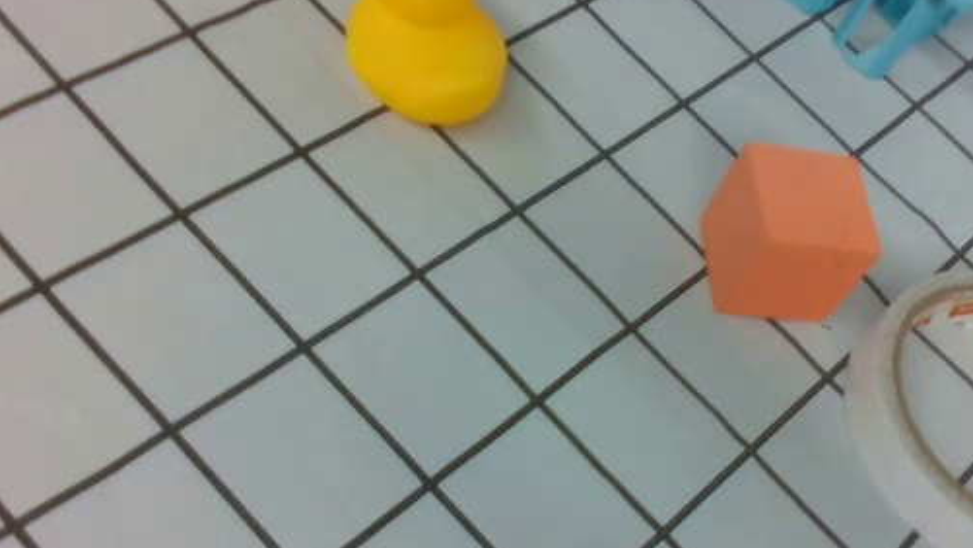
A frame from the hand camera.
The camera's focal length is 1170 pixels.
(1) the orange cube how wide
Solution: 2.2in
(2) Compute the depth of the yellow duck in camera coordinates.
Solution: 13.2in
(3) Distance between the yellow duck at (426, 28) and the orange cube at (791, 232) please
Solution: 4.6in
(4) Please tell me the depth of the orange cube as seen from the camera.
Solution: 12.7in
